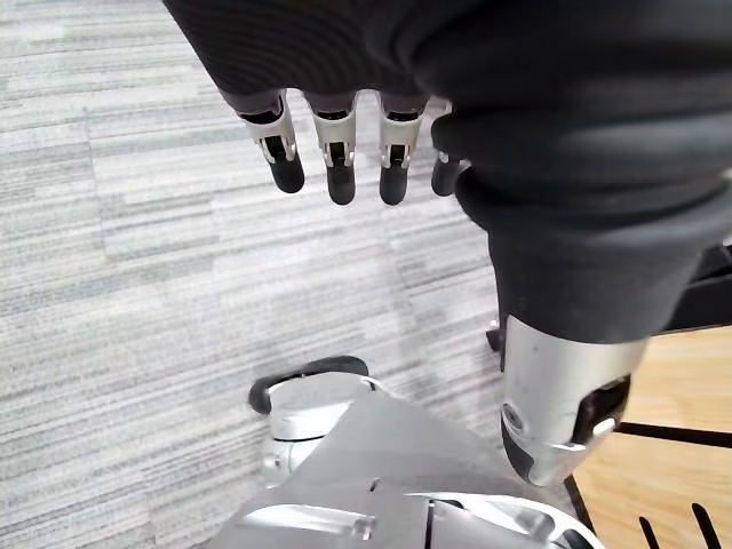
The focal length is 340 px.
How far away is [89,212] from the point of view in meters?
0.593

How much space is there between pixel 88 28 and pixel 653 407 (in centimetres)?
117.5

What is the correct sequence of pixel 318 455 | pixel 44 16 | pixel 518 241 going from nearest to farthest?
pixel 518 241
pixel 318 455
pixel 44 16

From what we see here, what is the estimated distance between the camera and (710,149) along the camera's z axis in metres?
0.045

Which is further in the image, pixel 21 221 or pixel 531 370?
pixel 21 221

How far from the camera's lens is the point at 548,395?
0.077 m

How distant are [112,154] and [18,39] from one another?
1.052 ft

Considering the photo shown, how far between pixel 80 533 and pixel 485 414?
65.8 cm

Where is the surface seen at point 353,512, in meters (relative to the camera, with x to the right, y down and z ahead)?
(-0.009, 0.092, 0.140)

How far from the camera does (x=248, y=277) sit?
2.006 feet

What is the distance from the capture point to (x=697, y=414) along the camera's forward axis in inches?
15.06

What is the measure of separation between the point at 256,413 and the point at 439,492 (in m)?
0.485

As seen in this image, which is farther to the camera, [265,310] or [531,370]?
[265,310]

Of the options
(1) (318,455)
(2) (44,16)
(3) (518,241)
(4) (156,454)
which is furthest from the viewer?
(2) (44,16)

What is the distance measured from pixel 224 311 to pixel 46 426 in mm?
291

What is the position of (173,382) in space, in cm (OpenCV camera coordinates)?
(-32.0, 15.4, 54.8)

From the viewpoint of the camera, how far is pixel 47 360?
521 mm

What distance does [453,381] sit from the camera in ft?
2.097

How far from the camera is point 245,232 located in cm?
63.3

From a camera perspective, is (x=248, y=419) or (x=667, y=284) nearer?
(x=667, y=284)

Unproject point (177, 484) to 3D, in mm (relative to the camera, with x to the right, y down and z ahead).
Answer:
(-295, 297, 516)

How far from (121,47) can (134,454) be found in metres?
0.767

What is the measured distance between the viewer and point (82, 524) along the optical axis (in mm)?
487
